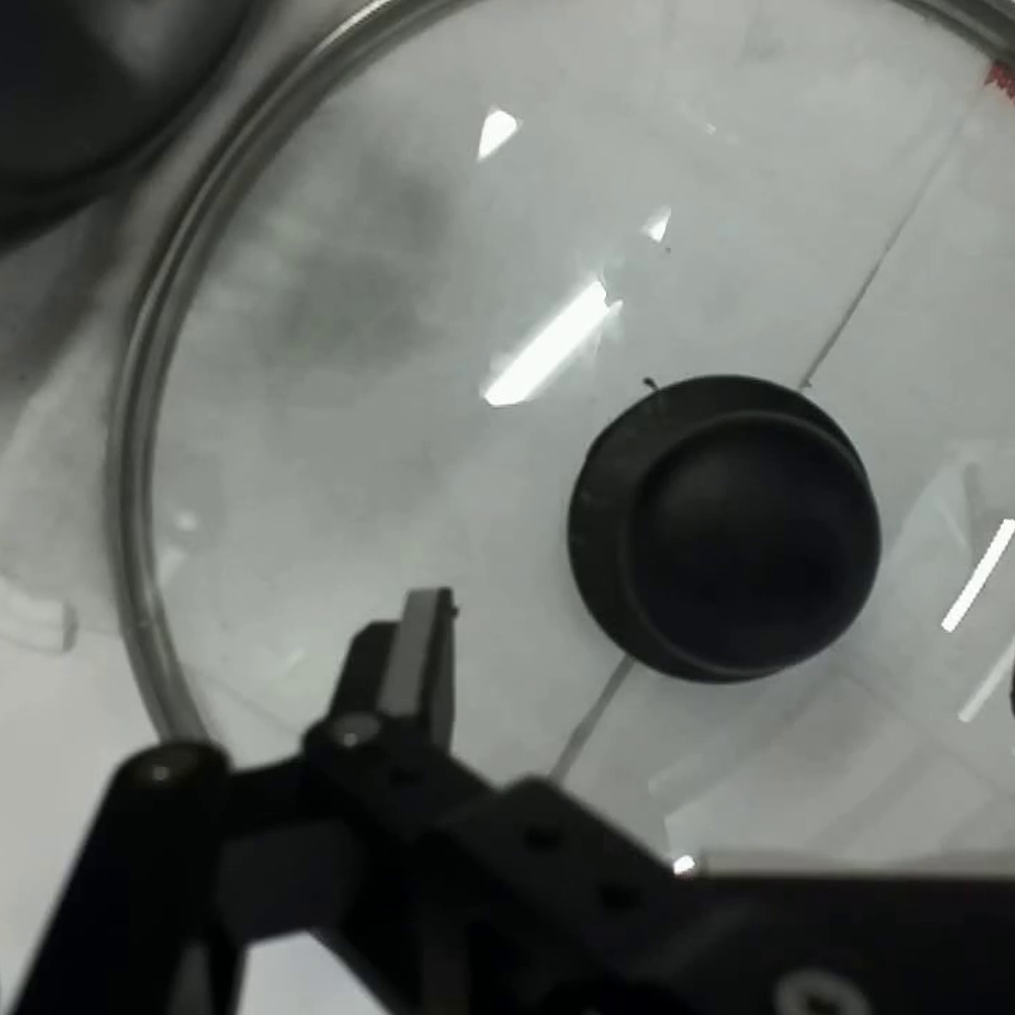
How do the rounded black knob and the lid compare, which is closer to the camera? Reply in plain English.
The rounded black knob.
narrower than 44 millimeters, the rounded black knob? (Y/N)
N
